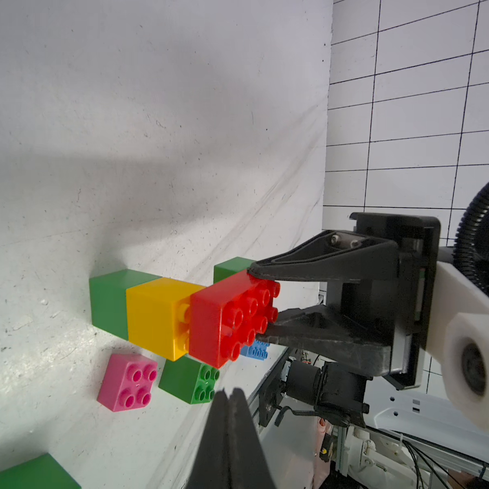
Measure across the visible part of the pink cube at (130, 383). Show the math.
Physical span ≈ 3.7 cm
Edges: (104, 375), (150, 390)
Span in pixels = √((150 − 104)² + (390 − 375)²) = 48 px
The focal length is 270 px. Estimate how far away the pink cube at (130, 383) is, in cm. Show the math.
Distance from the camera = focal length × physical span ÷ span in pixels = 270 × 3.7 ÷ 48 = 20.8 cm
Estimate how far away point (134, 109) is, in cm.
20.2
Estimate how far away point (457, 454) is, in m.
0.36
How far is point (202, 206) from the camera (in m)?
0.28
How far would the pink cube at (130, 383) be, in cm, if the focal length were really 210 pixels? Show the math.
Distance from the camera = focal length × physical span ÷ span in pixels = 210 × 3.7 ÷ 48 = 16.2 cm
